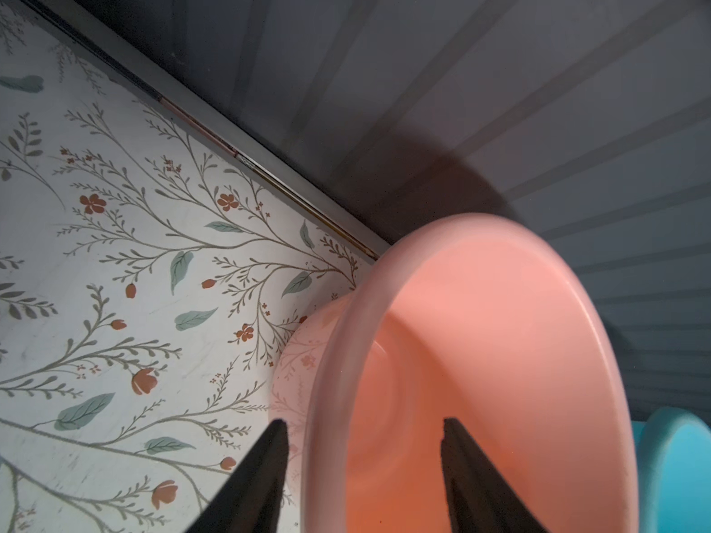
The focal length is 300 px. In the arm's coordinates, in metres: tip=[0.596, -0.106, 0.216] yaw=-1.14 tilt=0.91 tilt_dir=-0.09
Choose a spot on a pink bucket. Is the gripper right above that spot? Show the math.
Pink bucket: at (492, 343)
Spot straight below the gripper: (240, 387)
Offset right in the picture ~ 0.143 m
Offset up in the picture ~ 0.030 m
Picture right, in the arm's axes = (cos(yaw), sin(yaw)) = (cos(-1.14), sin(-1.14)) = (0.418, -0.909)
Picture up, in the arm's axes = (-sin(yaw), cos(yaw)) = (0.909, 0.418)
Move = offset right * picture right + offset up * picture up = 0.143 * (0.418, -0.909) + 0.030 * (0.909, 0.418) = (0.087, -0.117) m
Goal = tip + move = (0.596, -0.106) + (0.087, -0.117) = (0.683, -0.223) m
Length of the move = sqrt(0.087**2 + (-0.117)**2) = 0.146 m
Lined up (within 0.02 m)? 0.146 >= 0.02, so no
